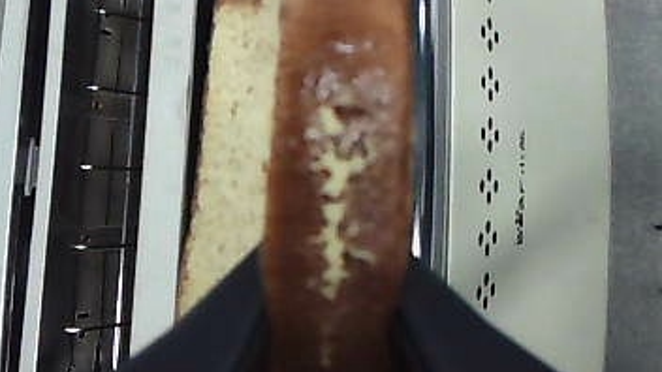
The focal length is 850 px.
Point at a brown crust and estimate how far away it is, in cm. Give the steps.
Position in the image: (339, 201)
Edge pixels: (266, 236), (409, 241)
Apparent size = sqrt((409 - 266)**2 + (241 - 236)**2) = 143 px
Actual size ~ 1.6 cm
Distance from the camera = focal length * actual size / apparent size = 850 * 1.6 / 143 = 9.5 cm
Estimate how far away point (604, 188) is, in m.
0.324
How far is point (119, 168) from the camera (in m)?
0.282
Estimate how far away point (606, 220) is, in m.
0.327
